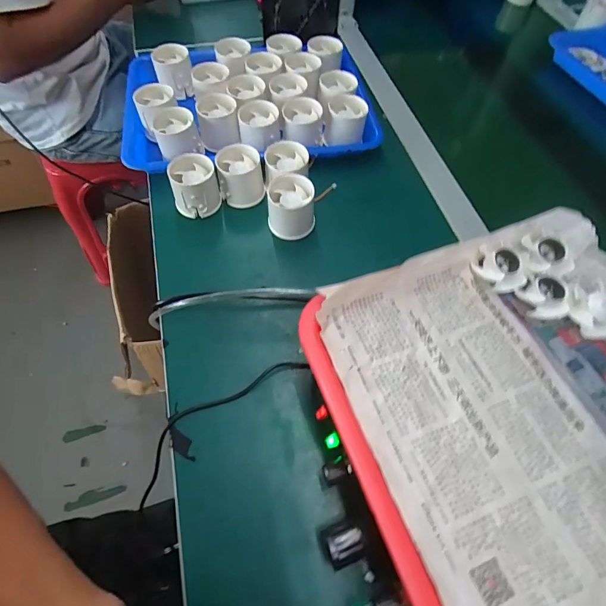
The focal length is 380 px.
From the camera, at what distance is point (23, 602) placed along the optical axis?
21.9 cm

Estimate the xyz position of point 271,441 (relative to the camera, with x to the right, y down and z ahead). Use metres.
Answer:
(-0.028, 0.122, 0.335)

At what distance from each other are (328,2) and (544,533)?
713mm

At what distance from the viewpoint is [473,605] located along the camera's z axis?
8.38 inches

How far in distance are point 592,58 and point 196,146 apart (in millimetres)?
670

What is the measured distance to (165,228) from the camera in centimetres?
47.2

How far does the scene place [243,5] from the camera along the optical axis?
75.8 centimetres

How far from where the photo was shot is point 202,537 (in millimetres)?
314

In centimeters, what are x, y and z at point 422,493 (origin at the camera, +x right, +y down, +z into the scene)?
(7.6, 12.1, 24.1)

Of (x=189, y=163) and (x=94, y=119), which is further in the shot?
(x=94, y=119)

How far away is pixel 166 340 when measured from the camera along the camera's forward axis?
0.382m

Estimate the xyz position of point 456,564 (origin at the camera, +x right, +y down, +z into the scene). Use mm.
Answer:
(90, 153, 224)

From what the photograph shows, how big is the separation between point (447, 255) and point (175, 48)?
19.97 inches

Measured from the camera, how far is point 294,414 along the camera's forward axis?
35.0 cm

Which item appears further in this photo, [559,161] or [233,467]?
[559,161]

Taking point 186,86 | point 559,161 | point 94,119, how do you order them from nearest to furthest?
point 186,86
point 94,119
point 559,161

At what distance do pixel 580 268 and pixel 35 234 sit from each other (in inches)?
65.13

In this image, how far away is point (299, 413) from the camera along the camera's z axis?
1.151 ft

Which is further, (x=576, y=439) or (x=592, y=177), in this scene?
(x=592, y=177)

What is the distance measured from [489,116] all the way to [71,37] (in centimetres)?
106.8

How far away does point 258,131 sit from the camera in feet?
1.577

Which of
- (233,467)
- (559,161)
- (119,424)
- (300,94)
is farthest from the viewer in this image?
(559,161)

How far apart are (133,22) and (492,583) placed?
3.599 feet
